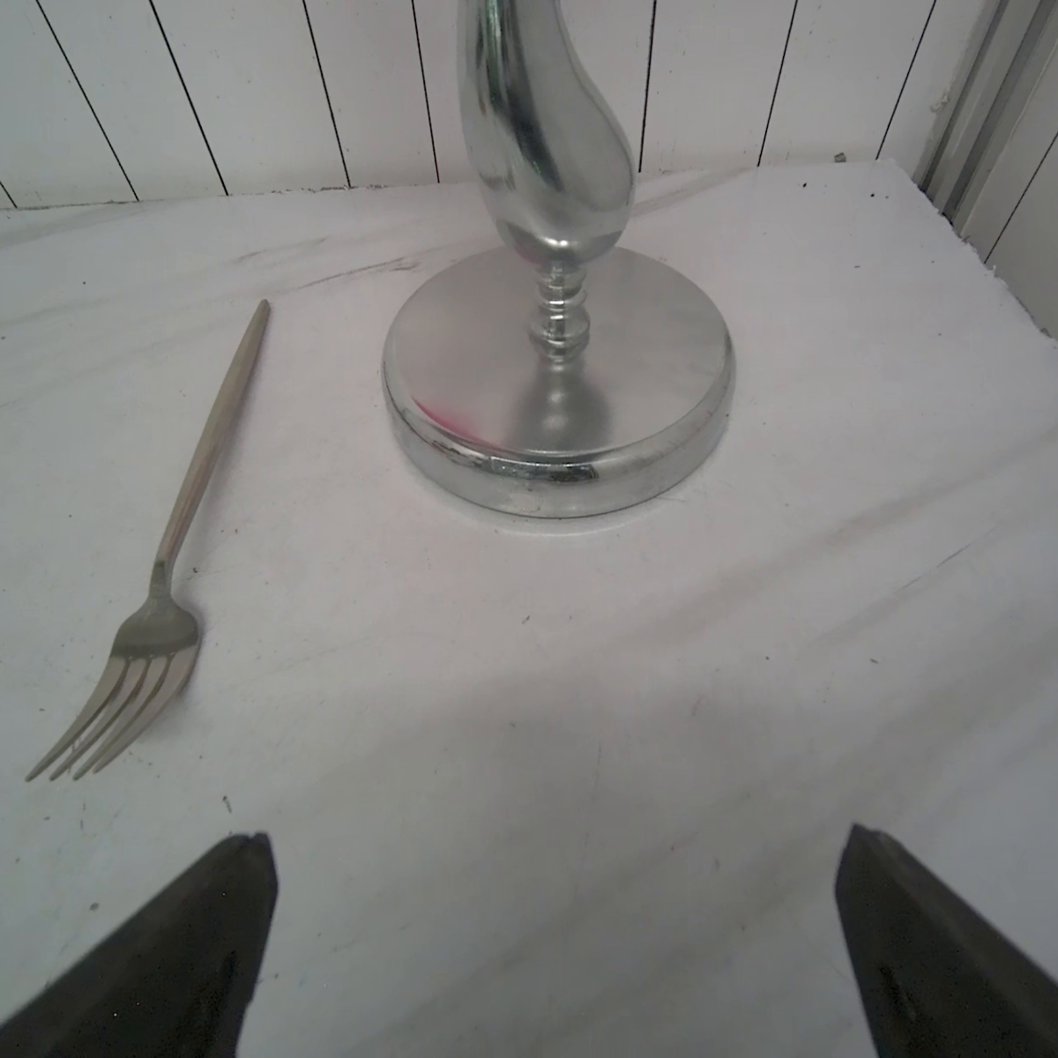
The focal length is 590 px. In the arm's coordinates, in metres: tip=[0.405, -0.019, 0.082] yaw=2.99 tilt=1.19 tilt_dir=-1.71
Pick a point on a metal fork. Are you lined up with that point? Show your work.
Metal fork: at (159, 587)
Going straight down, the gripper lands at: (556, 944)
Gap right in the image ≈ -0.137 m
Gap up in the image ≈ 0.093 m
Image right, in the arm's axes = (cos(yaw), sin(yaw)) = (cos(2.99), sin(2.99)) = (-0.989, 0.151)
Image up, in the arm's axes = (-sin(yaw), cos(yaw)) = (-0.151, -0.989)
Move = gap right × image right + gap up × image up = -0.137 × (-0.989, 0.151) + 0.093 × (-0.151, -0.989) = (0.121, -0.113) m
Goal = tip + move = (0.405, -0.019) + (0.121, -0.113) = (0.526, -0.132) m
Distance to move = √(0.121² + (-0.113)²) = 0.166 m
Lined up (within 0.02 m)? 0.166 ≥ 0.02, so no
